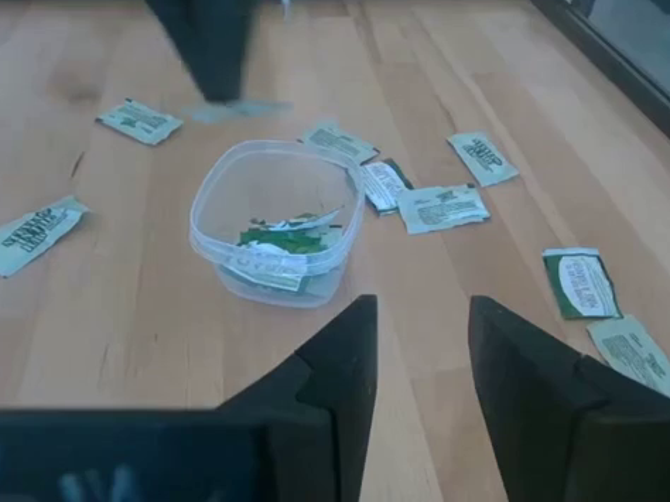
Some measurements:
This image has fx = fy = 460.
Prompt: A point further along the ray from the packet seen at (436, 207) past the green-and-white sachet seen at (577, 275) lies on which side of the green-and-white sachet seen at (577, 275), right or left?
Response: Right

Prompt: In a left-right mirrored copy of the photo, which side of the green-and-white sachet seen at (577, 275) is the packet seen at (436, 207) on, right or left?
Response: Right

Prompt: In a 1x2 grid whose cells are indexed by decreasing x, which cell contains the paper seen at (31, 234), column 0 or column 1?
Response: Column 1

